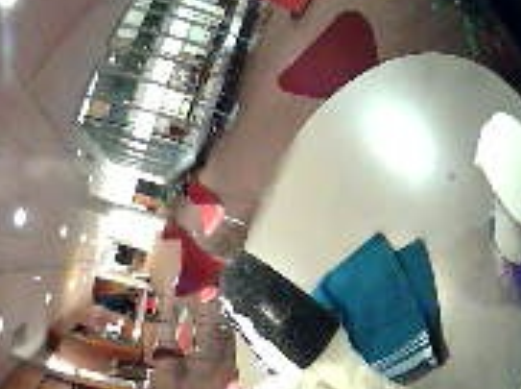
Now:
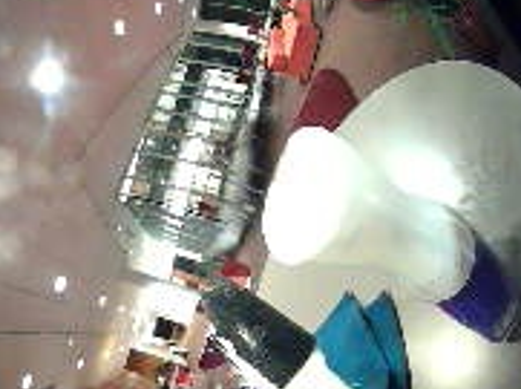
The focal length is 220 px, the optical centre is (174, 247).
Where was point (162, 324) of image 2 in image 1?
[124, 250]
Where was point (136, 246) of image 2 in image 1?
[96, 171]
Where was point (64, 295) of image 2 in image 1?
[27, 229]
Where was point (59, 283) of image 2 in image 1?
[21, 218]
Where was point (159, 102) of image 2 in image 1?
[127, 17]
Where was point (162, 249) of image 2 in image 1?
[124, 173]
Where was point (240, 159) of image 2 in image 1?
[213, 87]
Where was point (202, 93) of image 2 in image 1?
[176, 12]
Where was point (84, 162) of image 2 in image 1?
[42, 84]
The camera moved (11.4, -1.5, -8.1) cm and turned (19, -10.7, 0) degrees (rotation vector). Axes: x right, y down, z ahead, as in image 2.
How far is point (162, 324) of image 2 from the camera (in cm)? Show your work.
Same point in image 1: (124, 250)
Lens distortion: small
Without the rotation = (124, 250) rotated by (-19, 10.7, 0) degrees = (165, 325)
Parallax in x = 165 - 162 = 3 px, too small to triangulate
Depth by eye ~ 551.4 cm
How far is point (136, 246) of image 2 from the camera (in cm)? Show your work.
Same point in image 1: (96, 171)
Lens distortion: small
Without the rotation = (96, 171) rotated by (-19, 10.7, 0) degrees = (143, 249)
Parallax in x = 143 - 136 = 7 px, too small to triangulate
Depth by eye ~ 583.3 cm
